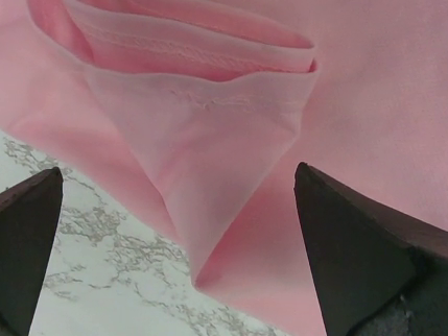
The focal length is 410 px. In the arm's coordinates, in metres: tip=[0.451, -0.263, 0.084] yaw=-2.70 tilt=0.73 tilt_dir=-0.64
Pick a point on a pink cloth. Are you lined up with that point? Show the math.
Pink cloth: at (190, 34)
Where the gripper would land if lowered straight down: (209, 147)
Error right in the image: about -0.001 m
Error up in the image: about 0.049 m
Image right, in the arm's axes = (cos(yaw), sin(yaw)) = (cos(-2.70), sin(-2.70)) = (-0.904, -0.427)
Image up, in the arm's axes = (-sin(yaw), cos(yaw)) = (0.427, -0.904)
Move = error right * image right + error up * image up = -0.001 * (-0.904, -0.427) + 0.049 * (0.427, -0.904) = (0.022, -0.044) m
Goal = tip + move = (0.451, -0.263) + (0.022, -0.044) = (0.473, -0.307) m
Length of the move = sqrt(0.022^2 + (-0.044)^2) = 0.049 m
Lined up (within 0.02 m)? 0.049 >= 0.02, so no
